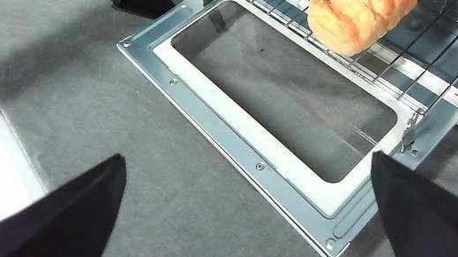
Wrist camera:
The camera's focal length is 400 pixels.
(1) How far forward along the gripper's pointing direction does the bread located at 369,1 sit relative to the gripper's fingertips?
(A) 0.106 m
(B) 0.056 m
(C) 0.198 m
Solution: C
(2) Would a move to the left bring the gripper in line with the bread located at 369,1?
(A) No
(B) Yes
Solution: A
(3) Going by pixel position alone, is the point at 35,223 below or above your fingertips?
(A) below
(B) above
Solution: A
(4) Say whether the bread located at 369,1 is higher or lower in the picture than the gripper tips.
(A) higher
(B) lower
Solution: A
